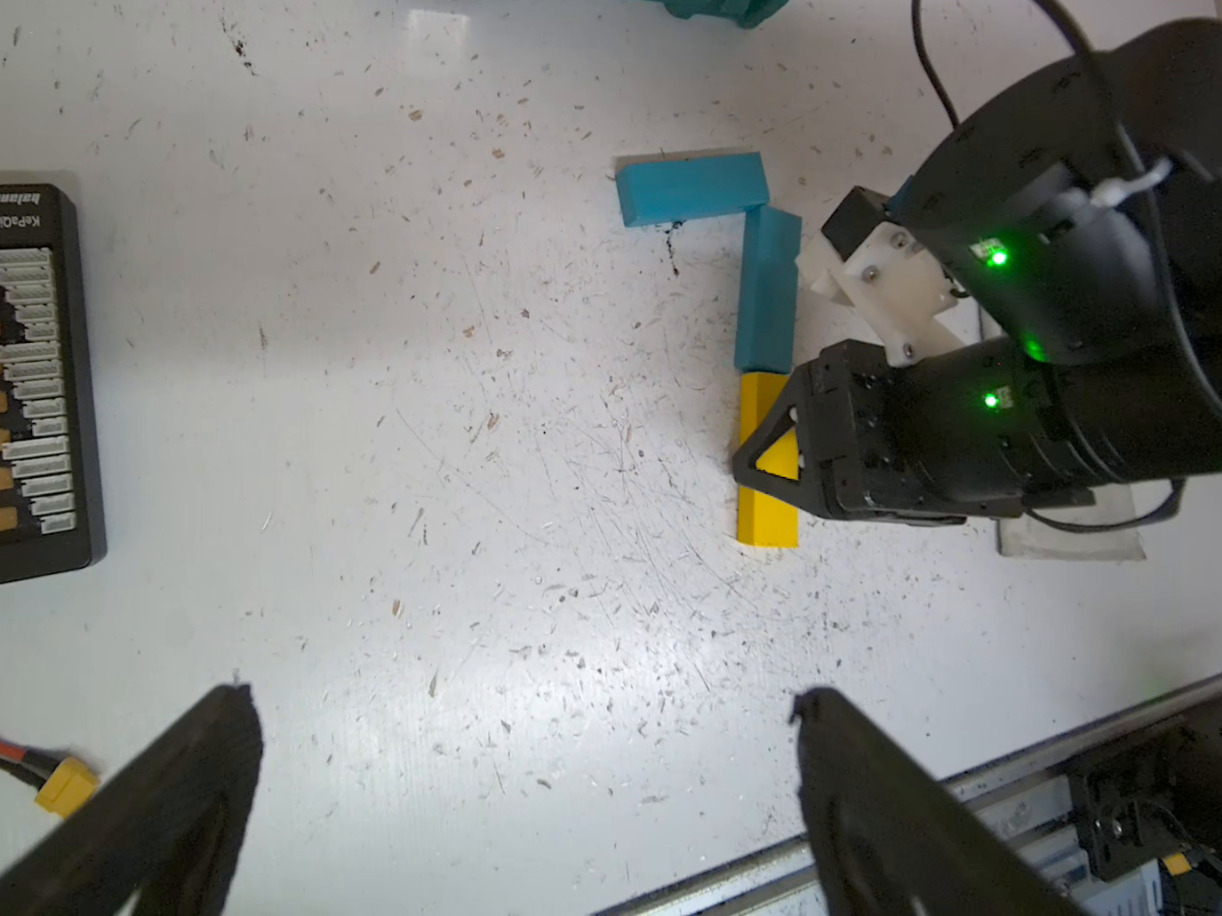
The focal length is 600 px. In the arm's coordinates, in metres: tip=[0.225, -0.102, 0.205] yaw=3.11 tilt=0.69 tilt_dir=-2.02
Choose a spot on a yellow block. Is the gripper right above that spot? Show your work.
Yellow block: at (769, 521)
Spot straight below the gripper: (394, 557)
Offset right in the image ≈ 0.204 m
Offset up in the image ≈ 0.010 m
Image right, in the arm's axes = (cos(yaw), sin(yaw)) = (cos(3.11), sin(3.11)) = (-1.000, 0.032)
Image up, in the arm's axes = (-sin(yaw), cos(yaw)) = (-0.032, -1.000)
Move = offset right × image right + offset up × image up = 0.204 × (-1.000, 0.032) + 0.010 × (-0.032, -1.000) = (-0.204, -0.003) m
Goal = tip + move = (0.225, -0.102) + (-0.204, -0.003) = (0.021, -0.105) m
Length of the move = √((-0.204)² + (-0.003)²) = 0.204 m
Lined up (within 0.02 m)? 0.204 ≥ 0.02, so no
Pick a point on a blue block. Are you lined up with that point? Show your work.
Blue block: at (667, 192)
Spot straight below the gripper: (394, 557)
Offset right in the image ≈ 0.142 m
Offset up in the image ≈ 0.181 m
Image right, in the arm's axes = (cos(yaw), sin(yaw)) = (cos(3.11), sin(3.11)) = (-1.000, 0.032)
Image up, in the arm's axes = (-sin(yaw), cos(yaw)) = (-0.032, -1.000)
Move = offset right × image right + offset up × image up = 0.142 × (-1.000, 0.032) + 0.181 × (-0.032, -1.000) = (-0.148, -0.176) m
Goal = tip + move = (0.225, -0.102) + (-0.148, -0.176) = (0.077, -0.278) m
Length of the move = √((-0.148)² + (-0.176)²) = 0.230 m
Lined up (within 0.02 m)? 0.230 ≥ 0.02, so no
